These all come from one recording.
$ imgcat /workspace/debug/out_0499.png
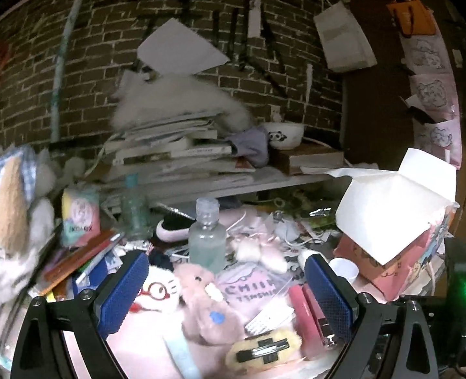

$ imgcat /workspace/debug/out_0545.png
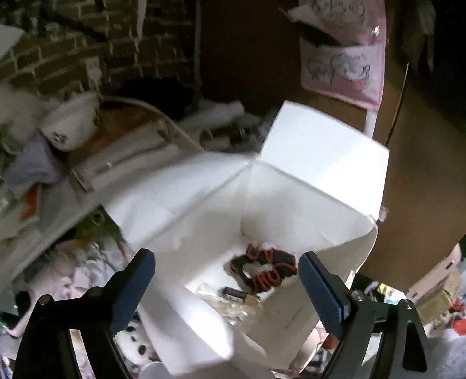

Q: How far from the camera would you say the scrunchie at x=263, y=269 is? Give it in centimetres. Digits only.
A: 26.0
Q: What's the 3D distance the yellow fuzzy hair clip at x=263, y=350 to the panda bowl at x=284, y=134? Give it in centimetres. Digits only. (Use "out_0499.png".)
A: 40.7
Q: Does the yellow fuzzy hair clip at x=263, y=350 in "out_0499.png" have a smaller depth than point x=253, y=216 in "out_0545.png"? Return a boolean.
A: true
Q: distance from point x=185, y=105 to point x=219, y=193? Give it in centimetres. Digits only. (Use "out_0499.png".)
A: 24.3
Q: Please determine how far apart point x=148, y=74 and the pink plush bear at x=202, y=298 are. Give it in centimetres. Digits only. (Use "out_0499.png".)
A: 66.6
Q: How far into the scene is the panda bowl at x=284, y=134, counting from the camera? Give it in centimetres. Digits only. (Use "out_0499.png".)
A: 42.8
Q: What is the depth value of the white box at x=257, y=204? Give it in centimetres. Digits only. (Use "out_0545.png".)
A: 24.5
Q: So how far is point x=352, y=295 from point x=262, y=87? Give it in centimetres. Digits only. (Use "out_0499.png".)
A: 74.3
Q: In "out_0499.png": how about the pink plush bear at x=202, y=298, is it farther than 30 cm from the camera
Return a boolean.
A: false
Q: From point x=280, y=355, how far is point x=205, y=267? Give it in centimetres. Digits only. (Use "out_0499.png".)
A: 14.2
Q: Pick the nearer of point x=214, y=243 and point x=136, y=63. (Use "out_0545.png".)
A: point x=214, y=243
